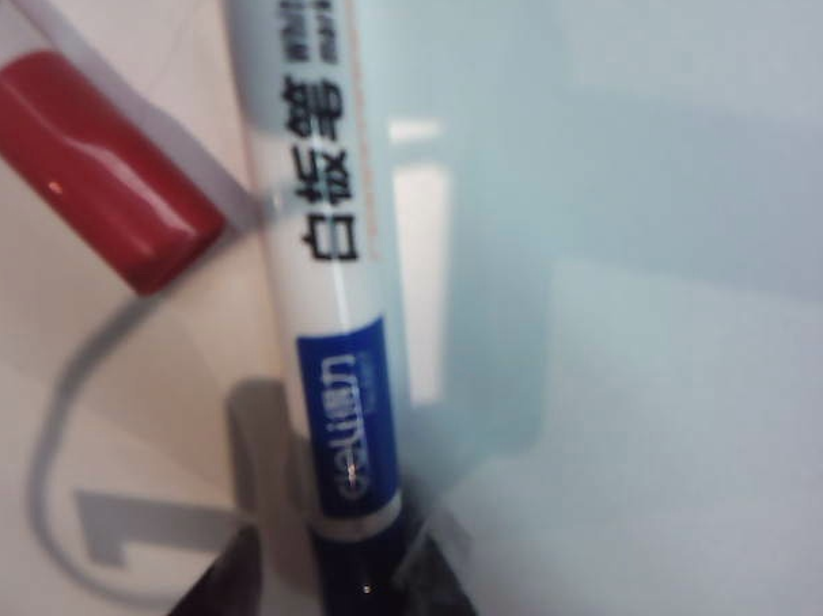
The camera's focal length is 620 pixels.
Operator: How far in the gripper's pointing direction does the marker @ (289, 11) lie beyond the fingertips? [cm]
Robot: 1.5
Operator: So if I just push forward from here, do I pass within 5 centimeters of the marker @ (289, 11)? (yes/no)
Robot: no
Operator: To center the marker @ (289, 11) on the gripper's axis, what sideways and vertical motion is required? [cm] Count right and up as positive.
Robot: -0.4, 7.2
